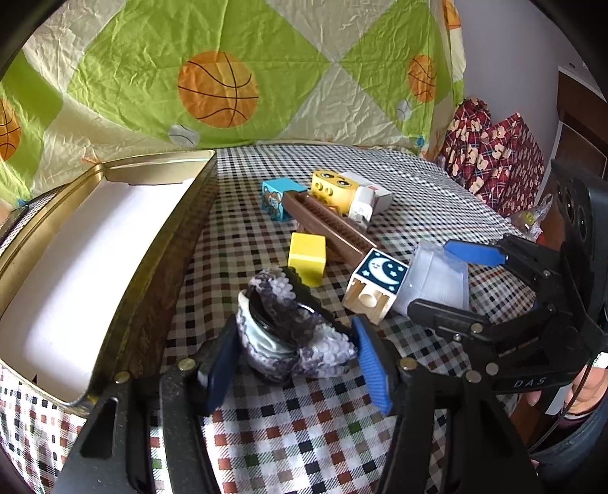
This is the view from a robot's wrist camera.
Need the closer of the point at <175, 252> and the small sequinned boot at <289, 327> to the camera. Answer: The small sequinned boot at <289, 327>.
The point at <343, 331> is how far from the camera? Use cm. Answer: Approximately 10.0 cm.
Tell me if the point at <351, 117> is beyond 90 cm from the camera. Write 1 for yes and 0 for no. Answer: 0
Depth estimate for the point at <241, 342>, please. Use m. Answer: Approximately 0.097 m.
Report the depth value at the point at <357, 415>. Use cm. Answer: Approximately 10.2 cm.
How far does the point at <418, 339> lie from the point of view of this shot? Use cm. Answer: Approximately 14.2 cm.
